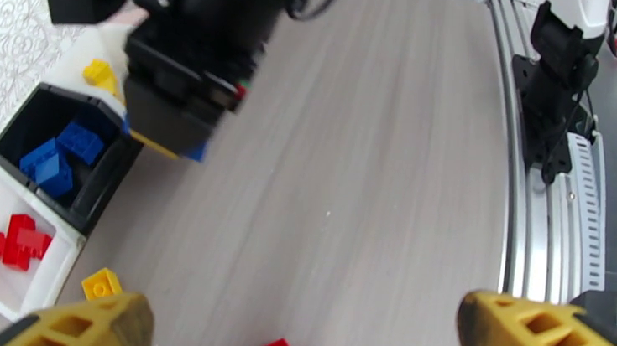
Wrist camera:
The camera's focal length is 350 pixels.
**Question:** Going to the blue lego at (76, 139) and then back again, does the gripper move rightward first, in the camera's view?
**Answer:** no

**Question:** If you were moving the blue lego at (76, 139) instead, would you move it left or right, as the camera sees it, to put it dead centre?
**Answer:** right

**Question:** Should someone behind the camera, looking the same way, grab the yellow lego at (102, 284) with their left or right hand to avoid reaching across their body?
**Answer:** left

